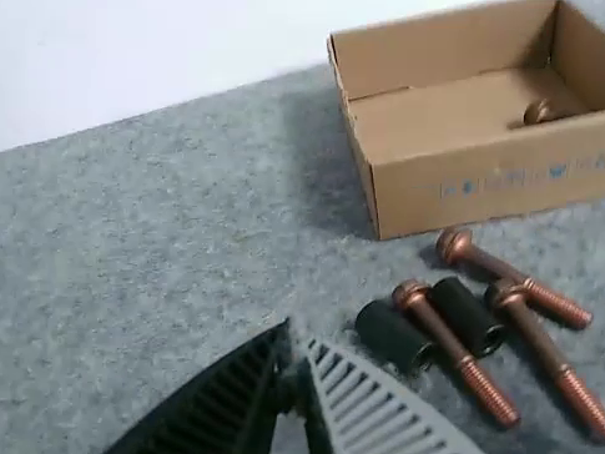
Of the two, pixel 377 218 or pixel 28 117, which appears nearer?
pixel 377 218

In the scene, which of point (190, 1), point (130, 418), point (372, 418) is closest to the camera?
point (372, 418)

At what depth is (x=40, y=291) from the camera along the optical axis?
303mm

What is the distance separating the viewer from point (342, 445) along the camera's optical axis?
0.090 m

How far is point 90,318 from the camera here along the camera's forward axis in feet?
0.919

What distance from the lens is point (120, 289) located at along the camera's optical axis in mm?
292

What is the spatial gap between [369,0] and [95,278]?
29.2cm

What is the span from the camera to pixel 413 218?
0.900 feet

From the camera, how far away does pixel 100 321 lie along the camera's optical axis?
0.277 meters

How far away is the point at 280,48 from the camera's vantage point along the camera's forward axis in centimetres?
44.1

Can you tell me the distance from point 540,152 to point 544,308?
2.82 inches

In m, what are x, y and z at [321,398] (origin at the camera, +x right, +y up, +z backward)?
(0.003, -0.032, -0.102)

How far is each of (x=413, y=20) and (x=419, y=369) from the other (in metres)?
0.239

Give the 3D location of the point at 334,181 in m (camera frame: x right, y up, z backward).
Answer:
(0.019, 0.027, -0.328)

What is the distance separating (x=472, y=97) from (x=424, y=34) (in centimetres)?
5.1

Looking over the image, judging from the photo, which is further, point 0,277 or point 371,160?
point 0,277

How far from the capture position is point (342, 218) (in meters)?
0.301

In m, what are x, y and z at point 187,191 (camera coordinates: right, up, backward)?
(-0.070, 0.022, -0.349)

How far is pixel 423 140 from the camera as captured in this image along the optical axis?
0.344 m

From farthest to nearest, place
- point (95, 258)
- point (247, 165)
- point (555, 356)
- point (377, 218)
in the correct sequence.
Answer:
1. point (247, 165)
2. point (95, 258)
3. point (377, 218)
4. point (555, 356)

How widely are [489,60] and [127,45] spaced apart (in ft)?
0.830

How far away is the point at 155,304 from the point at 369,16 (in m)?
0.291

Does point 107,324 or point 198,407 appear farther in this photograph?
point 107,324
